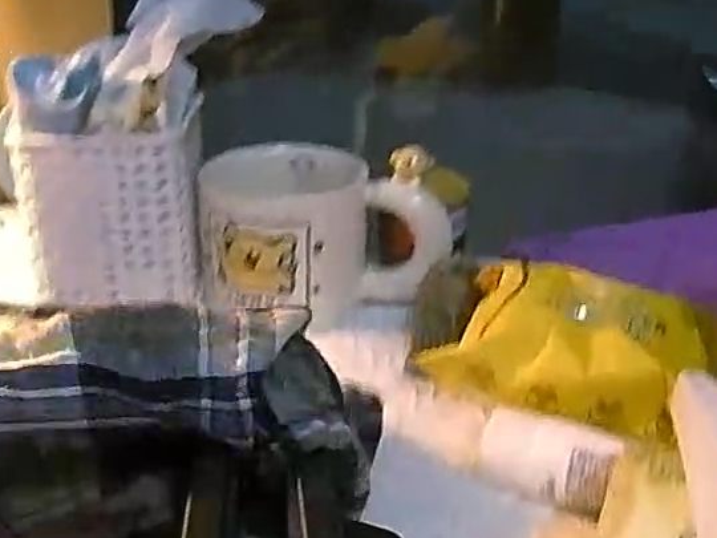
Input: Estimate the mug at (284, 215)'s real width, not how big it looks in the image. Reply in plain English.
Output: Best guess: 140 mm.
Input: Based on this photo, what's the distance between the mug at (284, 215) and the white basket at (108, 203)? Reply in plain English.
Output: About 95 mm, straight-line.
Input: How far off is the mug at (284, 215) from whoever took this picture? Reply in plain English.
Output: 434 mm.
